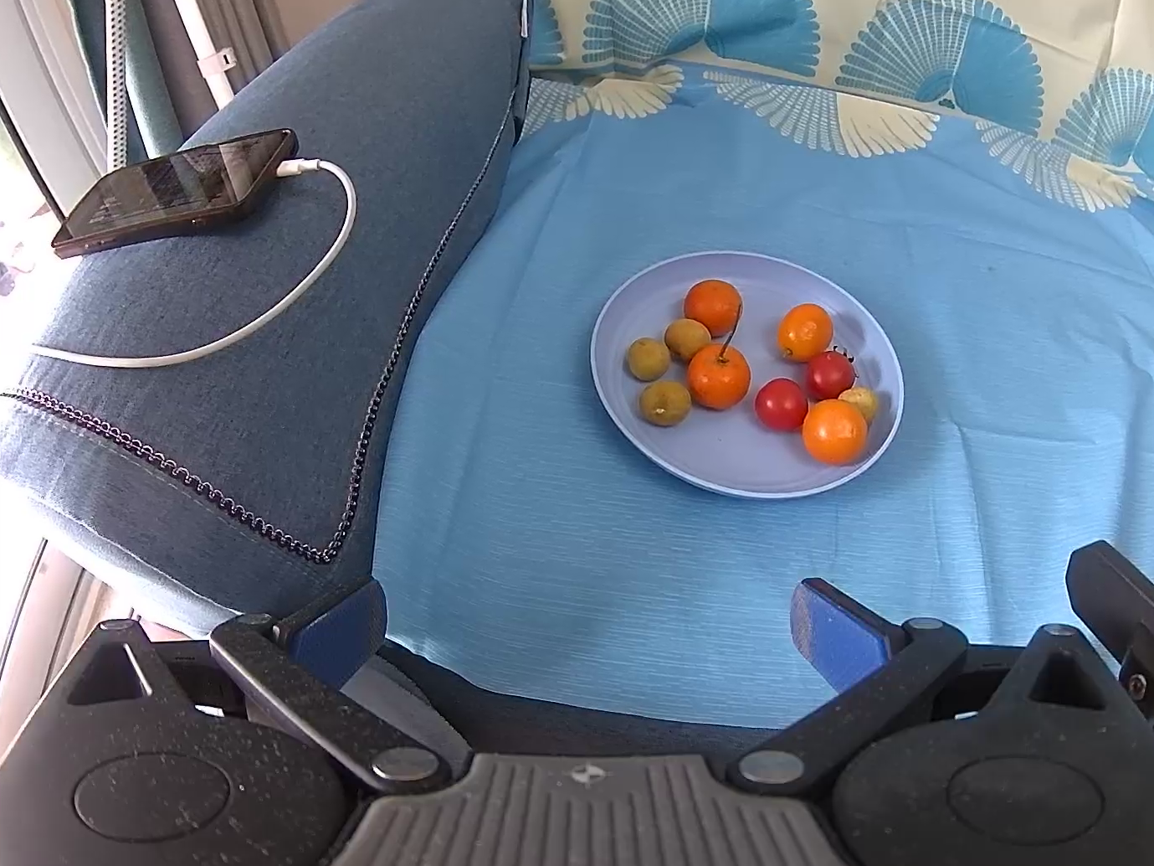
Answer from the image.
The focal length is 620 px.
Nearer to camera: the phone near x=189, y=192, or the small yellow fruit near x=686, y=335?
I'd say the phone.

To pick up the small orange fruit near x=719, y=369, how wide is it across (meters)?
The small orange fruit near x=719, y=369: about 0.037 m.

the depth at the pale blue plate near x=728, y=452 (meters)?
Estimated at 0.349 m.

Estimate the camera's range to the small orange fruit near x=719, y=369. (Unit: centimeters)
The small orange fruit near x=719, y=369 sits about 35.3 cm away.

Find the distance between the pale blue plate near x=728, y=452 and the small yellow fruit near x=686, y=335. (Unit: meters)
0.078 m or so.

